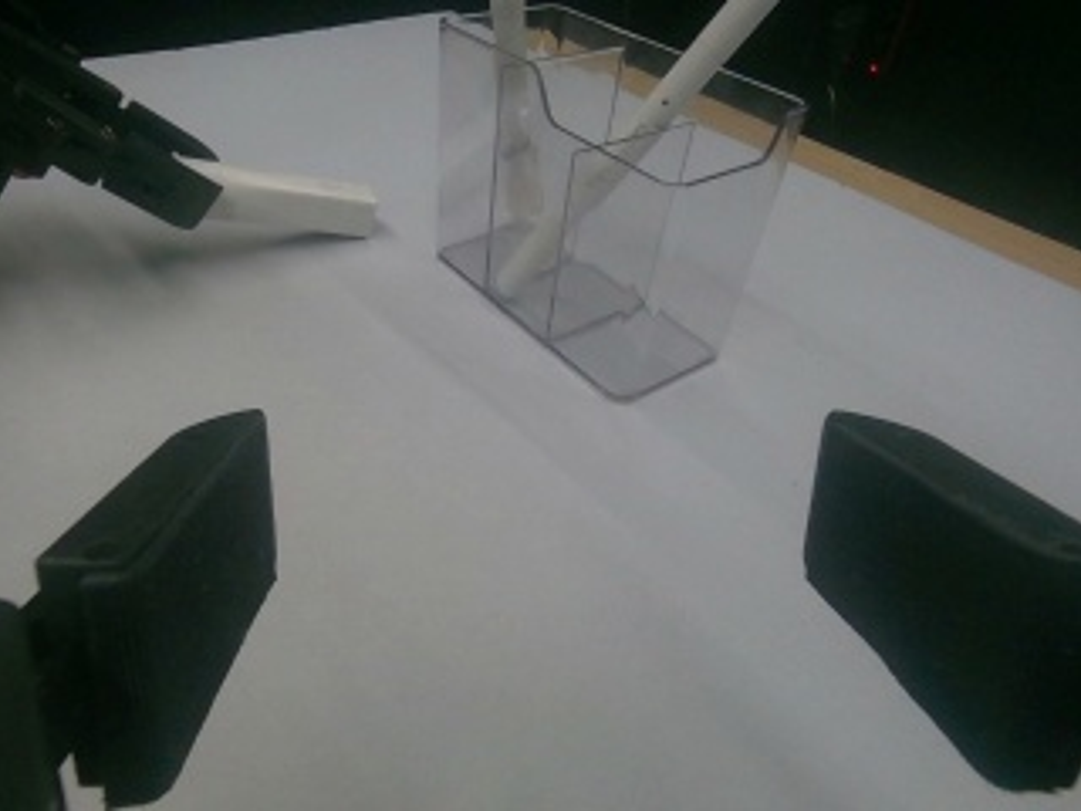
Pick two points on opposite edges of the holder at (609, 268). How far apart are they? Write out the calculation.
Actual span ≈ 12.9 cm
Opposite edges: (441, 144), (749, 265)
Span in the image = √((749 − 441)² + (265 − 144)²) = 331 px
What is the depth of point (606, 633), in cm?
19.9
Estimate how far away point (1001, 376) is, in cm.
30.1
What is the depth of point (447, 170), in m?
0.31
